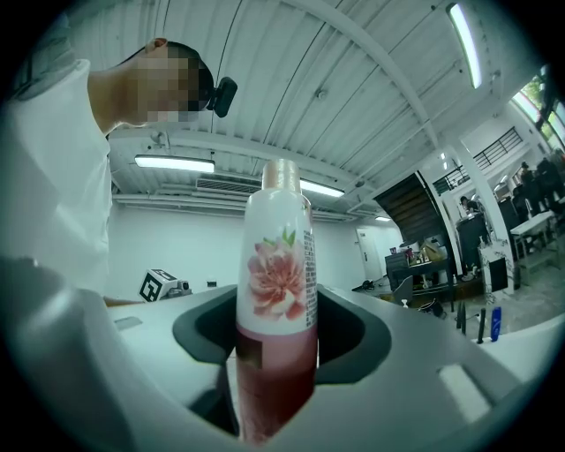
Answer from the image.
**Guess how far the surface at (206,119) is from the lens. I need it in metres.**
1.264

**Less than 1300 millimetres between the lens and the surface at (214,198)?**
No.

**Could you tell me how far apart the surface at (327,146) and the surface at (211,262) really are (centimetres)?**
295.8

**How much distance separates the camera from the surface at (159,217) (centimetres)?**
219.9

